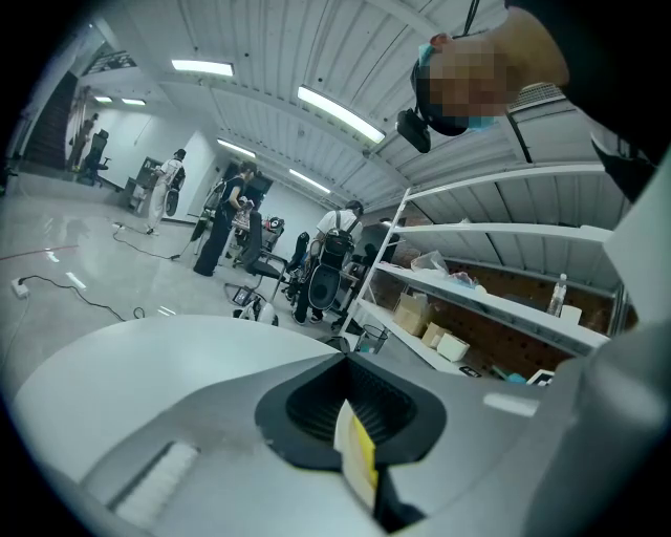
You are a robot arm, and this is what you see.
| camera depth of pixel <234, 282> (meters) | 1.82 |
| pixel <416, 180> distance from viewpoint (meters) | 2.44 |
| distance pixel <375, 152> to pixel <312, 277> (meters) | 2.32 |
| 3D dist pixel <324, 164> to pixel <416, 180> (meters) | 2.03 |
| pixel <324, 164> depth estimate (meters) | 3.16 |
